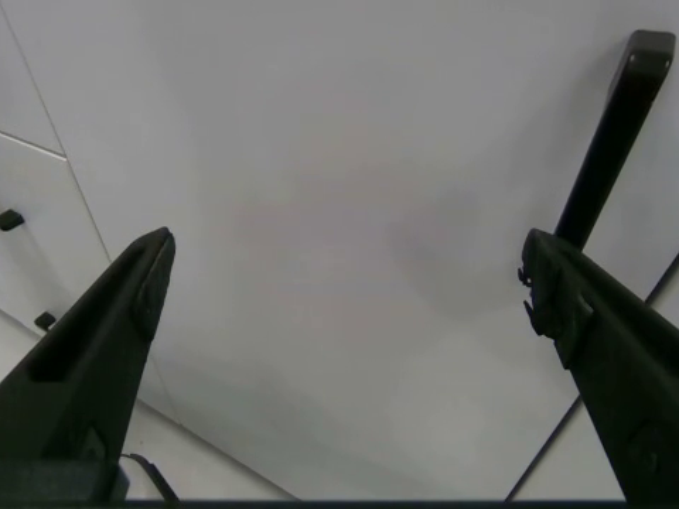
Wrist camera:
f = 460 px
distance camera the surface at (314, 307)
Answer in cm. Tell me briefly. The depth is 29.4 cm.
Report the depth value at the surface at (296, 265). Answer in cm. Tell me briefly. That's 27.7 cm.
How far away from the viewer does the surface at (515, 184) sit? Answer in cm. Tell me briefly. Around 18.3 cm.
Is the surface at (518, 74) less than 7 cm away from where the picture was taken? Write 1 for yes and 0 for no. 0
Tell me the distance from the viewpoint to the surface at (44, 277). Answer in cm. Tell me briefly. About 54.9 cm.
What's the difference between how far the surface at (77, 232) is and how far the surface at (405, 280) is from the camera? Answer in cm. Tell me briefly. Looks like 17.0 cm.
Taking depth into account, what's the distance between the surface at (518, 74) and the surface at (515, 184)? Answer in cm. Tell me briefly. It's about 4.3 cm.
